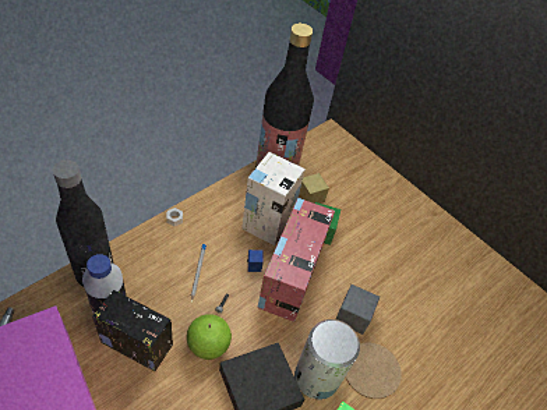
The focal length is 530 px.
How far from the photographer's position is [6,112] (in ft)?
6.057

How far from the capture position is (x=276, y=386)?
2.293ft

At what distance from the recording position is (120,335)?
0.678 metres

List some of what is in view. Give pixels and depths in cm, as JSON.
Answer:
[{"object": "can", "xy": [327, 359], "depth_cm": 63.6}, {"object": "coaster", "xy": [374, 371], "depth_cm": 75.8}, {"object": "bottle", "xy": [288, 102], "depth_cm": 80.9}]

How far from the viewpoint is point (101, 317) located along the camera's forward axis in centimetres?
67.6

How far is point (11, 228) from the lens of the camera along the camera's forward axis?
1549 mm

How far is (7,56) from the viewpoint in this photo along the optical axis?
203.2 centimetres

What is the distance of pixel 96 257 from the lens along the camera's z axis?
698 mm

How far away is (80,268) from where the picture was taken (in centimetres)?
74.9
